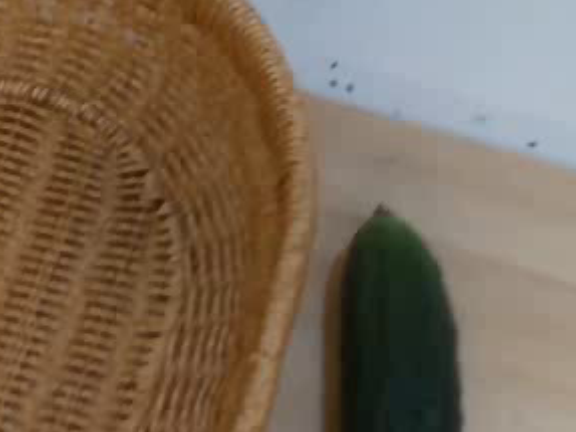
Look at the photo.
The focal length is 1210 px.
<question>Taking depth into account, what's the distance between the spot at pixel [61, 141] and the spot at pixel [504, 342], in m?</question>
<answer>0.177 m</answer>
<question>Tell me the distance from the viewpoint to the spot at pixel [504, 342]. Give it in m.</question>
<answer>0.423 m</answer>
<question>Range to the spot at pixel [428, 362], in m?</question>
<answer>0.384 m</answer>
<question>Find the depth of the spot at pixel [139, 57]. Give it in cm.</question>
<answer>45.0 cm</answer>
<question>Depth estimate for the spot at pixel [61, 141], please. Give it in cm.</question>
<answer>45.3 cm</answer>
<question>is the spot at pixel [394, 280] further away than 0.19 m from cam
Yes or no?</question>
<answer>yes</answer>
